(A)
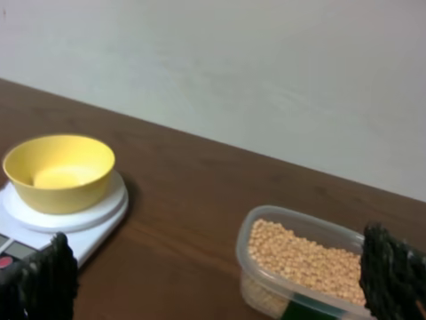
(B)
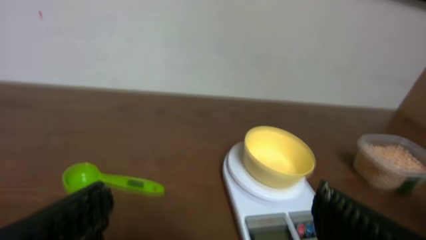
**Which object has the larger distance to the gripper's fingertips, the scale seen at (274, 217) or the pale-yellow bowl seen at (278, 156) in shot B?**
The pale-yellow bowl.

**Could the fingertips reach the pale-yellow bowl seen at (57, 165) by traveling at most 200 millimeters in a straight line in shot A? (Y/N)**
N.

